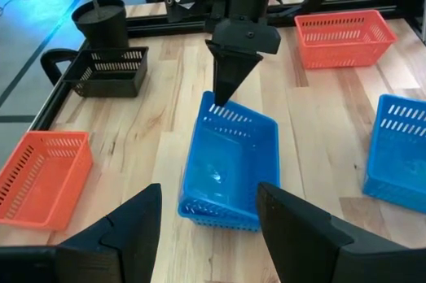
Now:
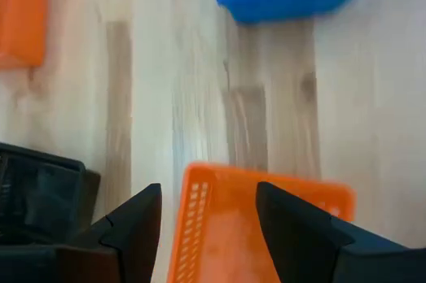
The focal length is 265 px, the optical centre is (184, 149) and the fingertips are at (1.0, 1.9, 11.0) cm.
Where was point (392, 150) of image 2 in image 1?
out of view
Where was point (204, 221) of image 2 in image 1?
out of view
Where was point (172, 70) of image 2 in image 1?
[168, 258]
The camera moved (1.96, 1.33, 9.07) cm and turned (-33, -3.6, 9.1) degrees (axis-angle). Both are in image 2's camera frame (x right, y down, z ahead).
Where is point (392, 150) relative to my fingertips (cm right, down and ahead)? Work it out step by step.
Same point in image 1: out of view, so can't triangulate
Depth by eye ≈ 21.3 cm
Right of the camera ≈ 17.0 cm
Down from the camera ≈ 0.1 cm
Offset = (right, down, depth) − fingertips = (17.0, 0.1, 21.3) − (1.0, 1.9, 11.0) = (16.0, -1.8, 10.3) cm
Would the fingertips close on that exact spot? no
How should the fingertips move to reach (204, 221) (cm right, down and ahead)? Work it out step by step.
Same point in image 1: out of view, so can't triangulate
Depth by eye ≈ 23.8 cm
Right of the camera = (x − centre x) × depth ÷ focal length = (204 − 184) × 23.8 ÷ 265 = 1.8 cm
Down from the camera = (y − centre y) × depth ÷ focal length = (221 − 149) × 23.8 ÷ 265 = 6.5 cm
Offset = (right, down, depth) − fingertips = (1.8, 6.5, 23.8) − (1.0, 1.9, 11.0) = (0.8, 4.6, 12.8) cm
Would the fingertips close on that exact spot? no
